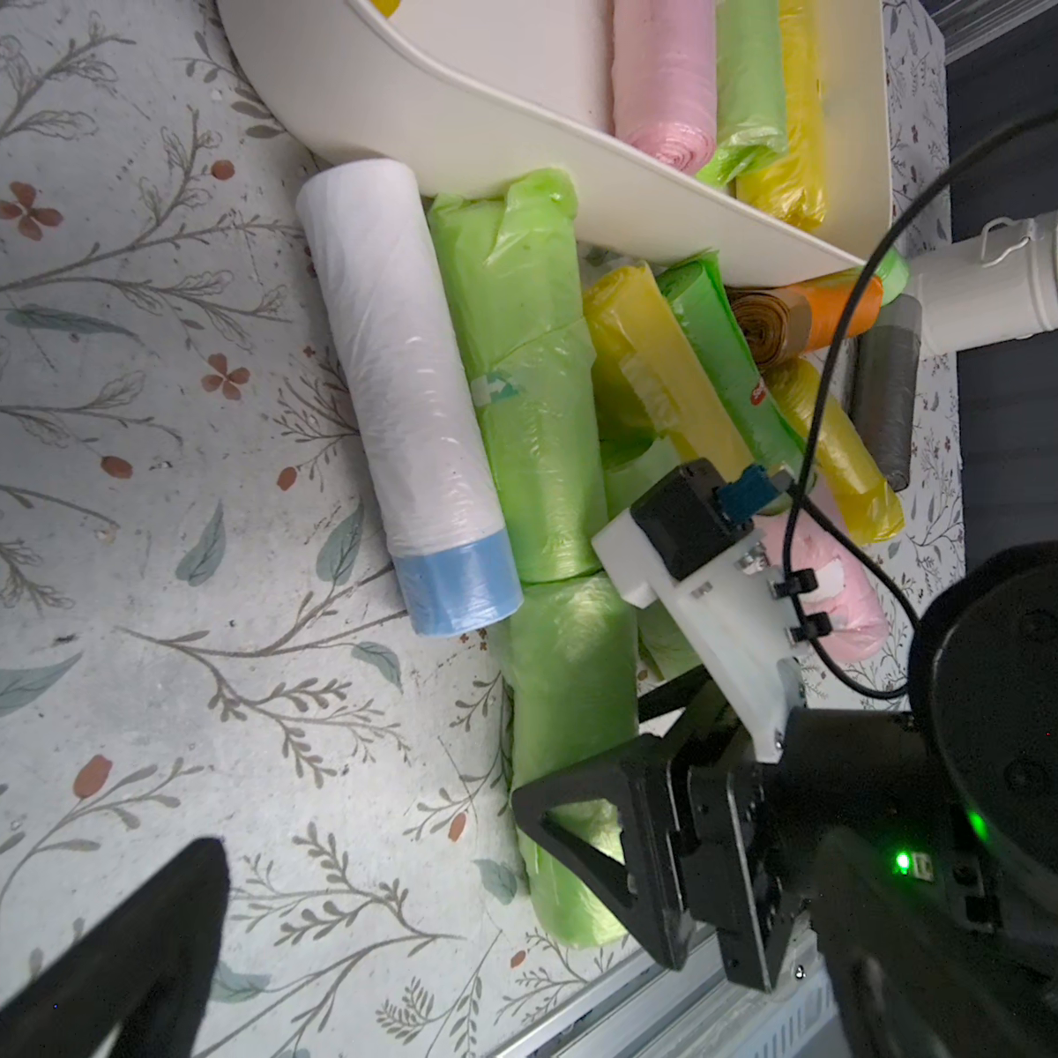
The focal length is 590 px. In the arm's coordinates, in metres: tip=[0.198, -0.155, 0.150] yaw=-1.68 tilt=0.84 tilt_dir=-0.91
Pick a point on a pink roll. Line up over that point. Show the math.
Pink roll: pixel (667, 85)
Spot straight below the gripper: (266, 713)
Error right in the image ≈ 0.162 m
Error up in the image ≈ 0.259 m
Image right, in the arm's axes = (cos(yaw), sin(yaw)) = (cos(-1.68), sin(-1.68)) = (-0.109, -0.994)
Image up, in the arm's axes = (-sin(yaw), cos(yaw)) = (0.994, -0.109)
Move = error right * image right + error up * image up = 0.162 * (-0.109, -0.994) + 0.259 * (0.994, -0.109) = (0.240, -0.189) m
Goal = tip + move = (0.198, -0.155) + (0.240, -0.189) = (0.438, -0.344) m
Distance to move = sqrt(0.240^2 + (-0.189)^2) = 0.305 m
Lined up before moving (within 0.02 m)? 0.305 >= 0.02, so no
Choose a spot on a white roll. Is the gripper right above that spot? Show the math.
White roll: pixel (361, 211)
Spot straight below the gripper: (266, 713)
Error right in the image ≈ 0.013 m
Error up in the image ≈ 0.149 m
Image right, in the arm's axes = (cos(yaw), sin(yaw)) = (cos(-1.68), sin(-1.68)) = (-0.109, -0.994)
Image up, in the arm's axes = (-sin(yaw), cos(yaw)) = (0.994, -0.109)
Move = error right * image right + error up * image up = 0.013 * (-0.109, -0.994) + 0.149 * (0.994, -0.109) = (0.147, -0.029) m
Goal = tip + move = (0.198, -0.155) + (0.147, -0.029) = (0.345, -0.184) m
Distance to move = sqrt(0.147^2 + (-0.029)^2) = 0.150 m
Lined up (within 0.02 m)? 0.150 >= 0.02, so no
